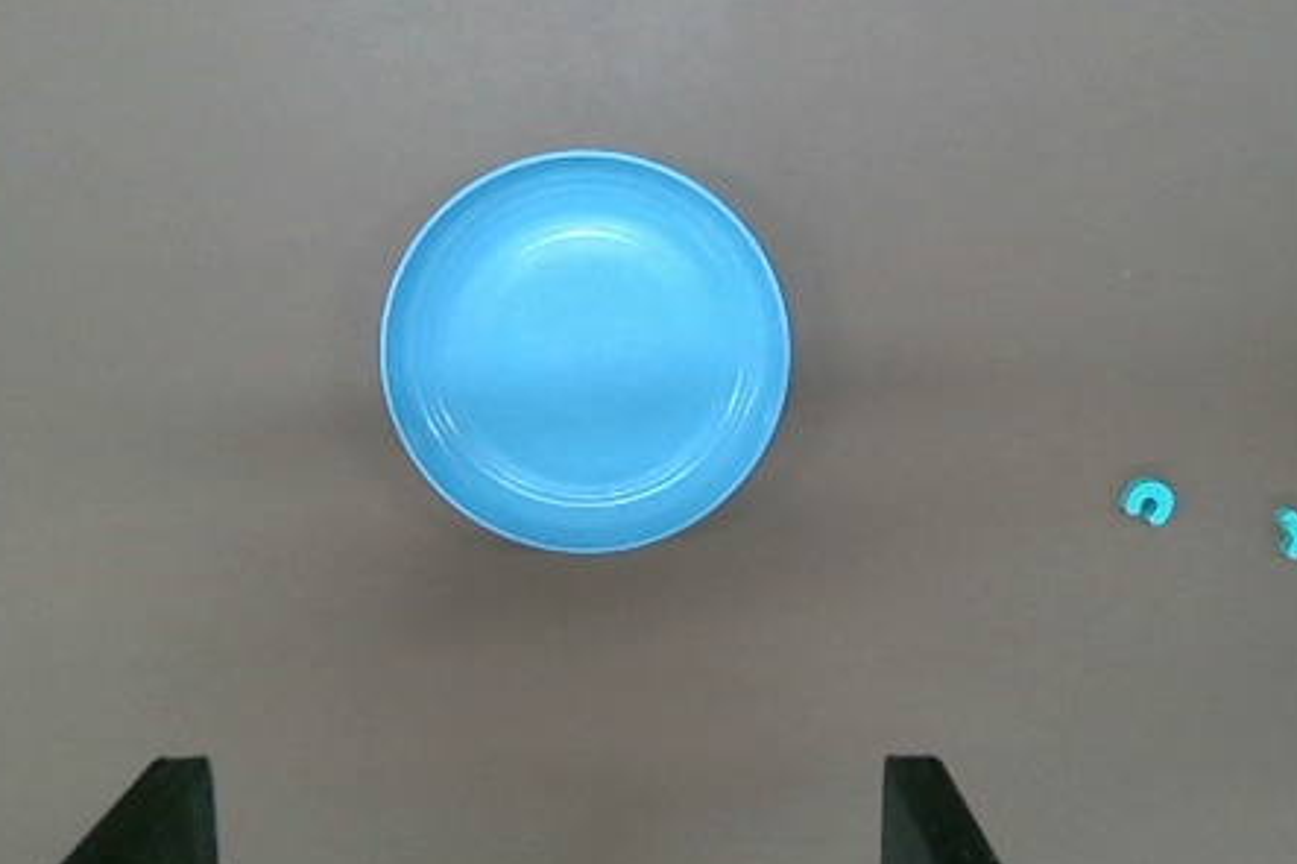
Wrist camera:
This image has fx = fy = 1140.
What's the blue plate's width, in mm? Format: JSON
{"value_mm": 197}

